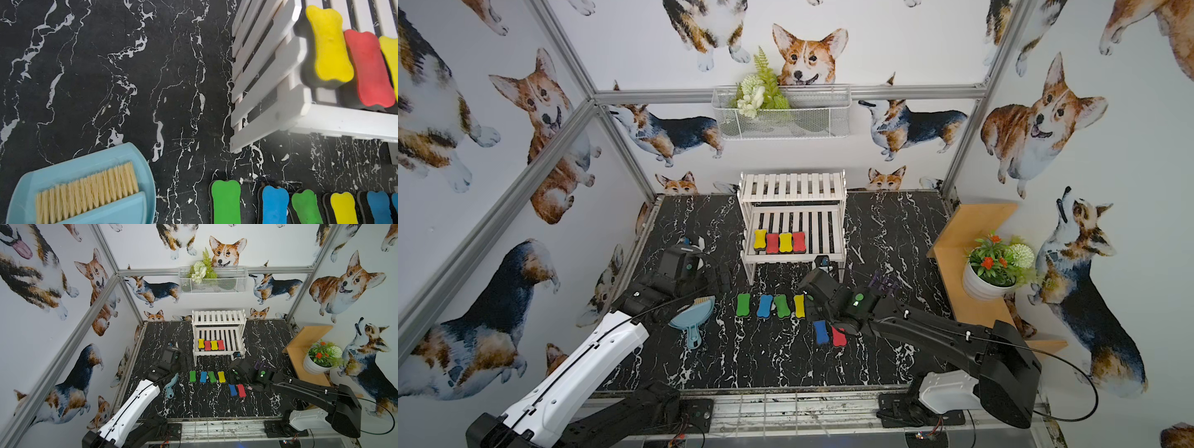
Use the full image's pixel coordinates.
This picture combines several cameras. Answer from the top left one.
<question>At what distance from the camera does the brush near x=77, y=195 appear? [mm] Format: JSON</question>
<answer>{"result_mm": 226}</answer>
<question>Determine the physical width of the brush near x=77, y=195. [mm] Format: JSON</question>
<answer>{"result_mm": 37}</answer>
